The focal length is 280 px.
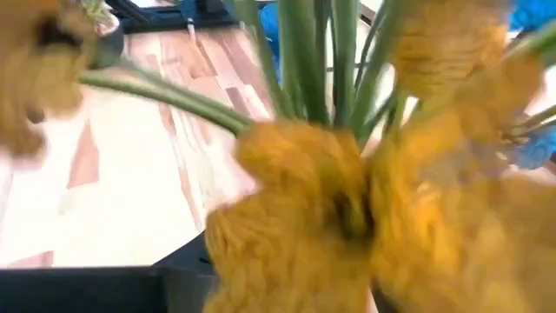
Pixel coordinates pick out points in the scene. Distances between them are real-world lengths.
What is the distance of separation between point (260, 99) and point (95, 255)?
11.68 inches

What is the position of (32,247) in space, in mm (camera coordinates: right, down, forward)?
(-235, 85, 261)

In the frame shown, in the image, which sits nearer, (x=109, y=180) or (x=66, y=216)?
(x=66, y=216)

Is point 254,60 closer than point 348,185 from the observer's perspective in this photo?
No

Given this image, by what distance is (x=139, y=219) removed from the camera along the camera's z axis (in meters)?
0.29

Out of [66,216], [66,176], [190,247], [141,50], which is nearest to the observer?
[190,247]

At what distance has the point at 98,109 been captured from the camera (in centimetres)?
39.7

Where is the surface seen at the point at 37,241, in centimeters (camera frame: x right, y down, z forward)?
(-23.4, 8.1, 26.5)

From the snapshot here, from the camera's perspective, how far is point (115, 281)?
3.5 cm

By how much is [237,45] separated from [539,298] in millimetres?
586

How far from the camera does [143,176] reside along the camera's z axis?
0.33 meters

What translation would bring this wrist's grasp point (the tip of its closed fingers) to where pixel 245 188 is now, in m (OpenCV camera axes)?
(-0.054, 0.018, 0.220)

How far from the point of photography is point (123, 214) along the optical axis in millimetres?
294

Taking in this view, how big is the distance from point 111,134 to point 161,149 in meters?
0.07

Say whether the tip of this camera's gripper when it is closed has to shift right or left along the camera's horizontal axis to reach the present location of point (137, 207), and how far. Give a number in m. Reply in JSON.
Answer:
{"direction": "left", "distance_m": 0.166}

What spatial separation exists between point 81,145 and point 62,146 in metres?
0.02

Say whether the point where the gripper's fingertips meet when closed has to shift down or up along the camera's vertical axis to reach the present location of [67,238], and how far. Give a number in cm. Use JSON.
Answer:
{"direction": "down", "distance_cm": 6.1}

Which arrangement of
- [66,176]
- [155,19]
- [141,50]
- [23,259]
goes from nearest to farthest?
[23,259] < [66,176] < [141,50] < [155,19]

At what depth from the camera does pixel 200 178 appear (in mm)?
334

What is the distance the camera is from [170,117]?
0.40 meters

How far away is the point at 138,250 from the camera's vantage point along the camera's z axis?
0.884 feet

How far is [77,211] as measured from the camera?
0.29 meters

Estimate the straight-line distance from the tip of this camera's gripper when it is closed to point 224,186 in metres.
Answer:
0.23

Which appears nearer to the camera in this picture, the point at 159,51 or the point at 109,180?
the point at 109,180

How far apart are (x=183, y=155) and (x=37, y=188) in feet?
0.51

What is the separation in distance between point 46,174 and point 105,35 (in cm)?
23.4

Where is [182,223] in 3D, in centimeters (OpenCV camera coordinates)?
(-10.5, 6.9, 29.3)
